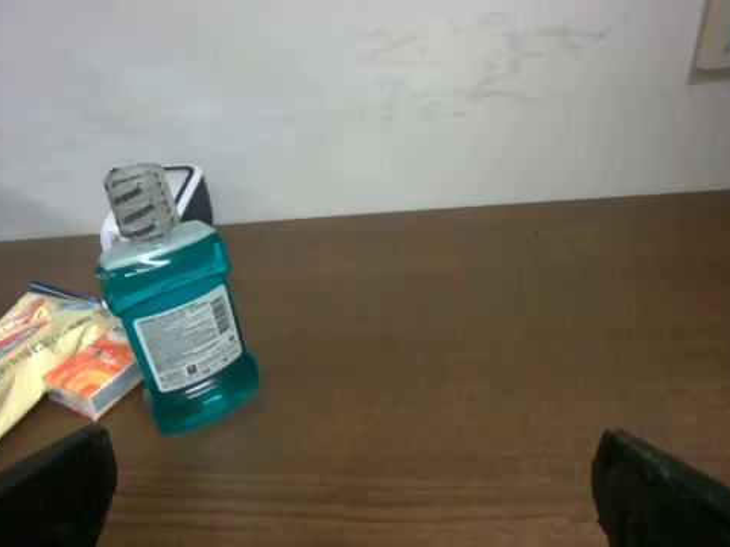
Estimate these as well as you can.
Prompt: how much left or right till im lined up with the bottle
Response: Left 4.3 inches.

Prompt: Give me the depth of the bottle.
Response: About 11.0 inches.

